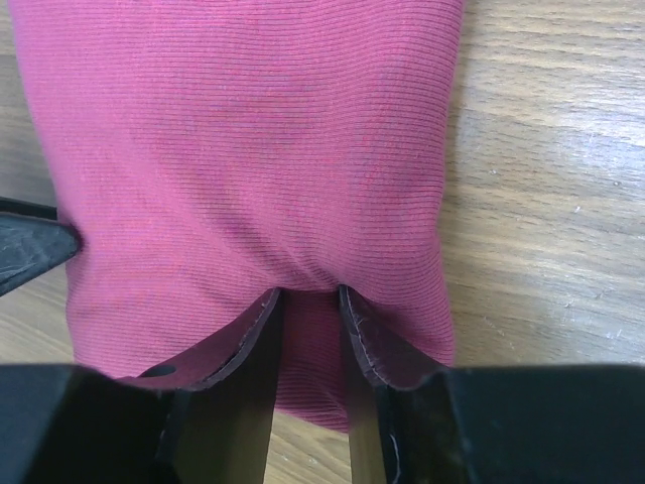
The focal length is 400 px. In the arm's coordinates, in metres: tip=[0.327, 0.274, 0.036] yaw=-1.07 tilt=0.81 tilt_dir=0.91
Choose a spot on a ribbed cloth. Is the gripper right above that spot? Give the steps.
Ribbed cloth: at (240, 148)
Where the gripper would land: (310, 296)
Offset right in the image ~ -0.019 m
Offset up in the image ~ 0.054 m
Image right, in the arm's axes = (cos(yaw), sin(yaw)) = (cos(-1.07), sin(-1.07)) = (0.480, -0.877)
Image up, in the arm's axes = (-sin(yaw), cos(yaw)) = (0.877, 0.480)
Move = offset right * image right + offset up * image up = -0.019 * (0.480, -0.877) + 0.054 * (0.877, 0.480) = (0.038, 0.043) m
New position = tip + move = (0.327, 0.274) + (0.038, 0.043) = (0.365, 0.317) m
Distance to move = sqrt(0.038**2 + 0.043**2) = 0.057 m
Lined up (within 0.02 m)? 0.057 >= 0.02, so no
